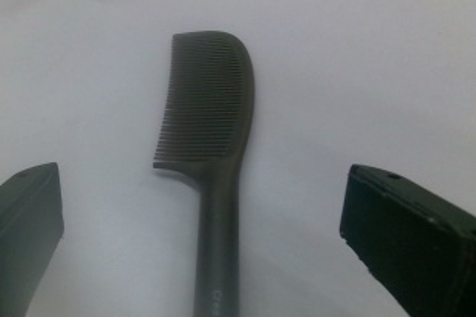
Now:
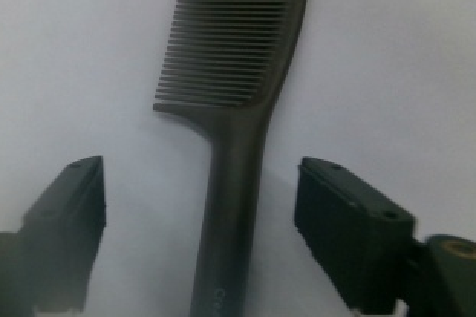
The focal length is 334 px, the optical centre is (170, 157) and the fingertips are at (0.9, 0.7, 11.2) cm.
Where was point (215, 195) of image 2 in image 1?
[206, 227]
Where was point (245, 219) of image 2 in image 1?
[233, 244]
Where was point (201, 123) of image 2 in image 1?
[189, 173]
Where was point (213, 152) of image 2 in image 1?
[201, 196]
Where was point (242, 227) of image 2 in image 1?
[231, 250]
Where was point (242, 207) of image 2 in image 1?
[228, 234]
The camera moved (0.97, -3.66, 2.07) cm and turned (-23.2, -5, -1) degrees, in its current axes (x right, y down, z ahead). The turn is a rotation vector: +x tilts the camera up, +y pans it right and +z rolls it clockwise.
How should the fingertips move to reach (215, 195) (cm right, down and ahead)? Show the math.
Same point in image 1: (206, 227)
Lens distortion: small
Without the rotation = (206, 227) rotated by (23.2, 5, 1) degrees = (236, 91)
Parallax in y = 91 − 195 = -104 px
Pixels from centre = 91 − 157 = -66 px
Depth = (focal length × move down − pixels from centre × move ahead) / parallax = (334 × (-3.66) − (-66) × 2.07) / (-104) = (-1222.44 − (-136.62)) / (-104) = -1085.82 / (-104) = 10.4 cm
Right of the camera = (x − centre x) × depth / focal length = (215 − 170) × 10.4 / 334 = 1.4 cm
Down from the camera = (y − centre y) × depth / focal length = (195 − 157) × 10.4 / 334 = 1.2 cm
From the fingertips = (right, down, depth) − fingertips = (1.4, 1.2, 10.4) − (0.9, 0.7, 11.2) = (0.5, 0.5, -0.8) cm
Between the fingers? yes
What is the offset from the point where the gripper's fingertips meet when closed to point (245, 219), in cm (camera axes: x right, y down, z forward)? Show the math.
Same point in image 1: (233, 244)
Lens distortion: small
Without the rotation = (233, 244) rotated by (23.2, 5, 1) degrees = (262, 108)
Parallax in y = 108 − 219 = -111 px
Pixels from centre = 108 − 157 = -49 px
Depth = (focal length × move down − pixels from centre × move ahead) / parallax = (334 × (-3.66) − (-49) × 2.07) / (-111) = (-1222.44 − (-101.43)) / (-111) = -1121.01 / (-111) = 10.1 cm
Right of the camera = (x − centre x) × depth / focal length = (245 − 170) × 10.1 / 334 = 2.3 cm
Down from the camera = (y − centre y) × depth / focal length = (219 − 157) × 10.1 / 334 = 1.9 cm
From the fingertips = (right, down, depth) − fingertips = (2.3, 1.9, 10.1) − (0.9, 0.7, 11.2) = (1.4, 1.2, -1.1) cm
Between the fingers? yes
